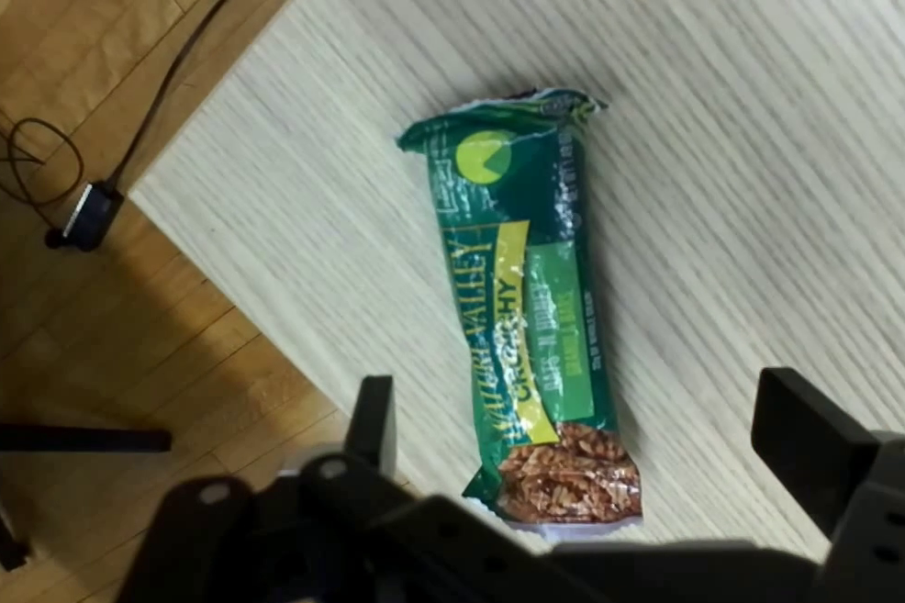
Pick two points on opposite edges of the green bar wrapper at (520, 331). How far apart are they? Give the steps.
Real size ≈ 13.0 cm
Opposite edges: (497, 99), (539, 523)
Size in pixels = √((539 − 497)² + (523 − 99)²) = 426 px
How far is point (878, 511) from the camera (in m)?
0.097
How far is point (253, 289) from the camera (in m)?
0.225
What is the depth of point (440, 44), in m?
0.184
